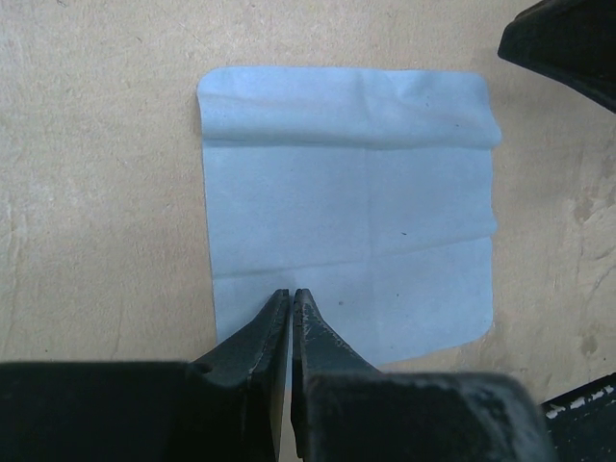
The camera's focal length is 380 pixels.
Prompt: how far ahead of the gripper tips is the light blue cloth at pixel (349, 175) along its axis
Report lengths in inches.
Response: 1.7 in forward.

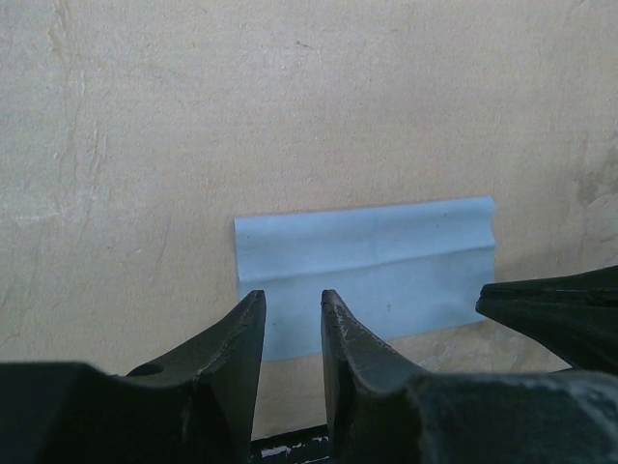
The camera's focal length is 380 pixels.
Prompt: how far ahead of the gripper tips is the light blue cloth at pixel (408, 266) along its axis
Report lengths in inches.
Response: 1.4 in forward.

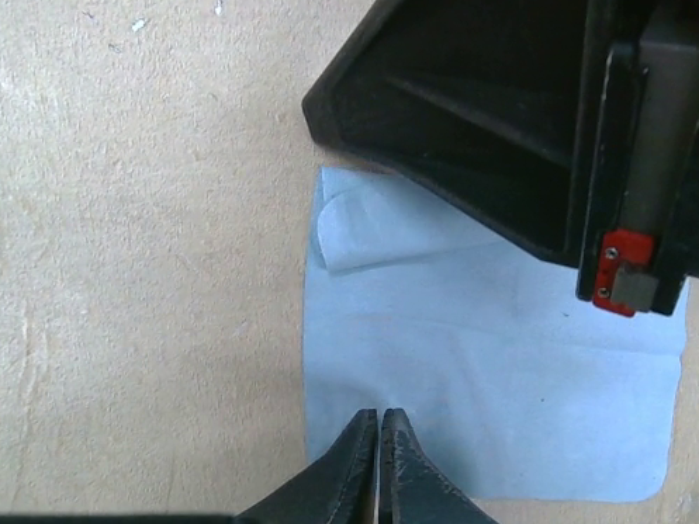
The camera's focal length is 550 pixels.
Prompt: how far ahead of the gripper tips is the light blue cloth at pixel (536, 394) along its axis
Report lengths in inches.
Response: 0.8 in forward.

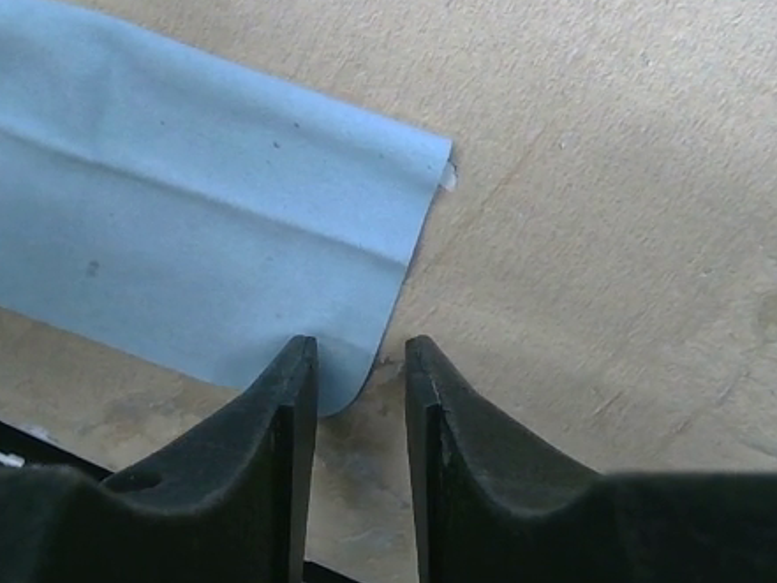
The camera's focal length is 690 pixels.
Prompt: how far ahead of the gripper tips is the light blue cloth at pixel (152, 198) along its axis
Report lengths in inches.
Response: 0.9 in forward.

